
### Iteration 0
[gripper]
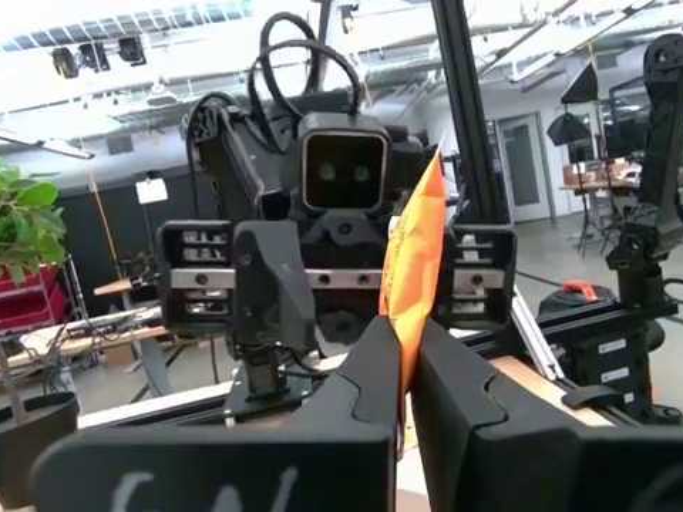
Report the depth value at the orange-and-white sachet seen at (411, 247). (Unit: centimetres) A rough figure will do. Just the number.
10
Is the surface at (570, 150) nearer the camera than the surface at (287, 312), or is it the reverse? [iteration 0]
surface at (287, 312)
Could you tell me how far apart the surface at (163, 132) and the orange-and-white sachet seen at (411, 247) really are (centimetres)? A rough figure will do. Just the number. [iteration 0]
520

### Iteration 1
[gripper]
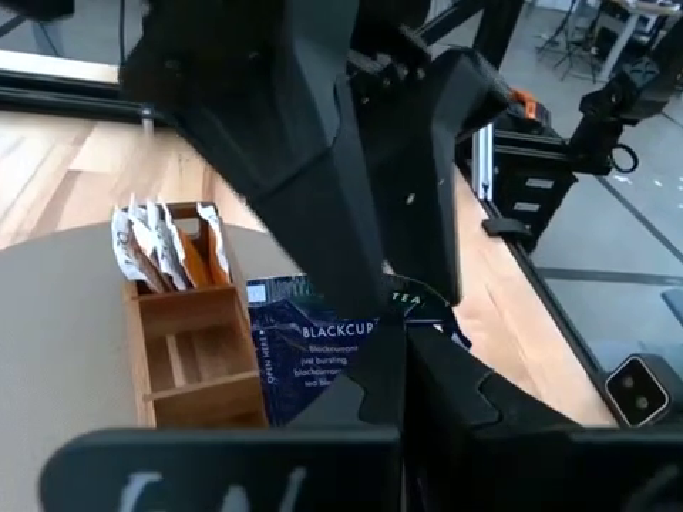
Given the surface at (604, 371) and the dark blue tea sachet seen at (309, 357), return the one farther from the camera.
surface at (604, 371)
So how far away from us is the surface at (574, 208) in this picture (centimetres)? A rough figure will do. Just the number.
245
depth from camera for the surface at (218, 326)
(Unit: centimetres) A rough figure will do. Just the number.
35

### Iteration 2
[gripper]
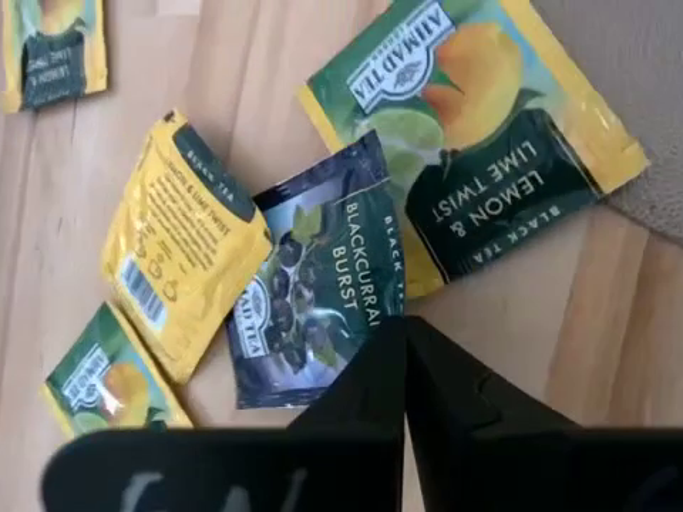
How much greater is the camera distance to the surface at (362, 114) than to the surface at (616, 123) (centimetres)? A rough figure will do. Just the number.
3
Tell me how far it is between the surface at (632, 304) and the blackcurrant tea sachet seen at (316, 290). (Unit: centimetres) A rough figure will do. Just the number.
8
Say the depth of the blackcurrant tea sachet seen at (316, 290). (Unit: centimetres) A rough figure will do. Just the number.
13

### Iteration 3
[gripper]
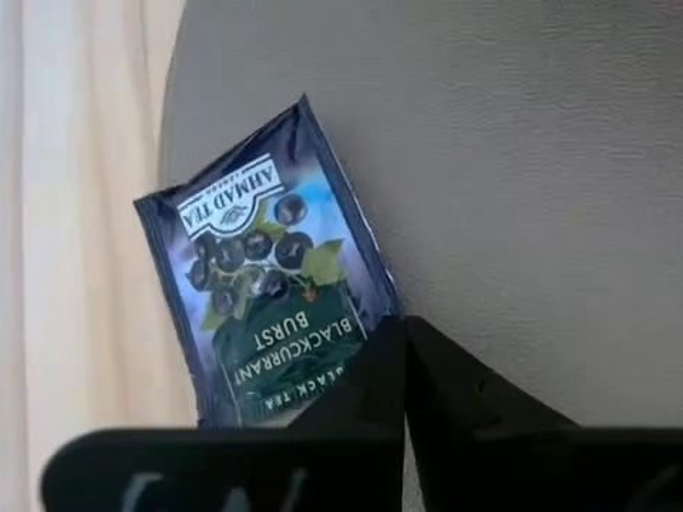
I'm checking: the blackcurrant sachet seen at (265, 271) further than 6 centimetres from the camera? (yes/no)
Yes.

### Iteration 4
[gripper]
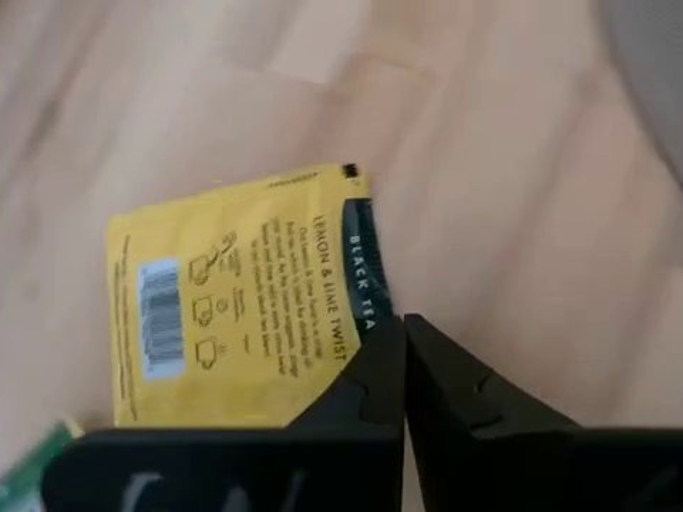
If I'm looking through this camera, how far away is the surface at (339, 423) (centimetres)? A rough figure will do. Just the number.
6
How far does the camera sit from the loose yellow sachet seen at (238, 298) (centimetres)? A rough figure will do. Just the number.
11
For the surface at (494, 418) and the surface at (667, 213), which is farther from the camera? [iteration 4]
surface at (667, 213)

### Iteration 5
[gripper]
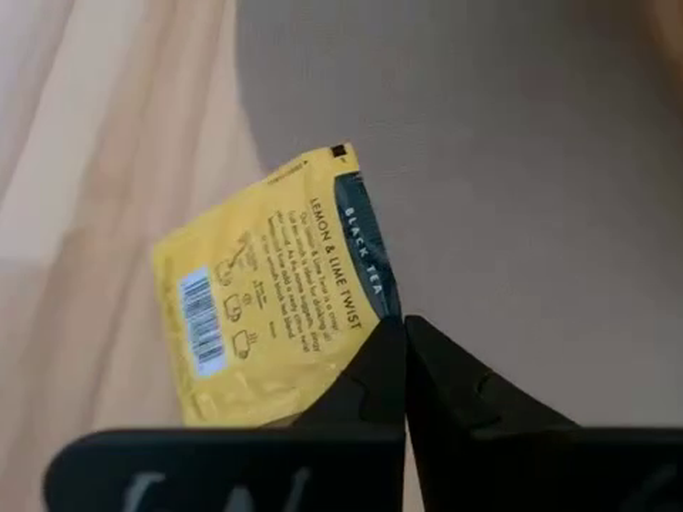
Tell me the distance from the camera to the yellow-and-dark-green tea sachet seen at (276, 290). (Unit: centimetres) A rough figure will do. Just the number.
12
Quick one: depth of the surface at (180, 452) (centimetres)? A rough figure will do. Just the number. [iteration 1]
3
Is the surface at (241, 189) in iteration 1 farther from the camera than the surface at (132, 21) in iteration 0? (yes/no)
No.
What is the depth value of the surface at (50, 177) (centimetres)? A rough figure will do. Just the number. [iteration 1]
47
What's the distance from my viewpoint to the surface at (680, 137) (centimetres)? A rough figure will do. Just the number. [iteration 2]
10
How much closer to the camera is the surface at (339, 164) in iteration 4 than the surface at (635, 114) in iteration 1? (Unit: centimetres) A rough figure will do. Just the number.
54
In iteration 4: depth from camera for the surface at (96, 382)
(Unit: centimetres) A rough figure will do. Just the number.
12
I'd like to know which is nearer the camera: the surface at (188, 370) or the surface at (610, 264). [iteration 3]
surface at (610, 264)
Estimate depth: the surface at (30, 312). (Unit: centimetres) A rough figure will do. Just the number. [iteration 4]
13
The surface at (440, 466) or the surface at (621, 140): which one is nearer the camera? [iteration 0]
surface at (440, 466)
